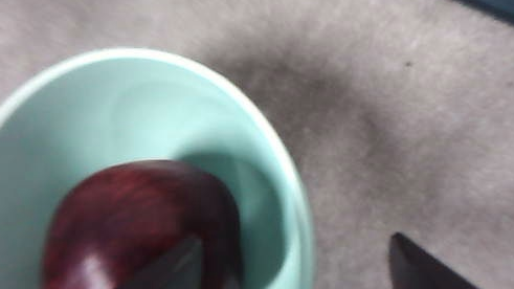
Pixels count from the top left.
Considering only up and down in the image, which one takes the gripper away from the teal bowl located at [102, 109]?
down
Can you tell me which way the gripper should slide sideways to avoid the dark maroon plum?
right
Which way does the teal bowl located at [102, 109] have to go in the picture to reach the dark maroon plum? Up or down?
down
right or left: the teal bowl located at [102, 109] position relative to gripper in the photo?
left
